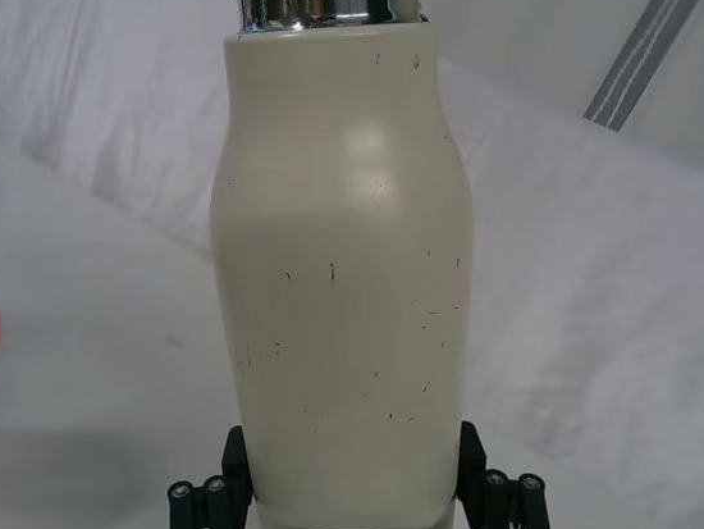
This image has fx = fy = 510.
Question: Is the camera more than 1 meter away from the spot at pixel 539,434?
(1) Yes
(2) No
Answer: (2) No

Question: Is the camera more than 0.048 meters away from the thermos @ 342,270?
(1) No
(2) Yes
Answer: (2) Yes

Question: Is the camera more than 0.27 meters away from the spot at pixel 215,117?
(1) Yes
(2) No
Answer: (1) Yes

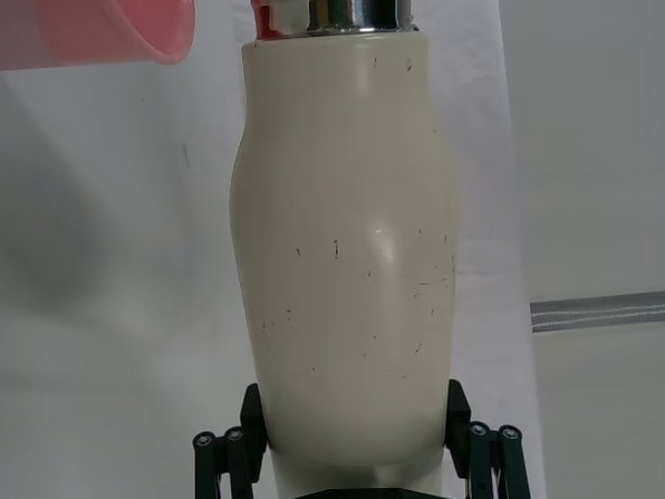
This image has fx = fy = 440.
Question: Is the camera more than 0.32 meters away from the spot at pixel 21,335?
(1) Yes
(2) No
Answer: (2) No

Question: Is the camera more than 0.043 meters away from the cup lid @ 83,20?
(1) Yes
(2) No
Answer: (1) Yes

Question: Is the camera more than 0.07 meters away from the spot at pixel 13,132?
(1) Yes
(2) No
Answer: (1) Yes

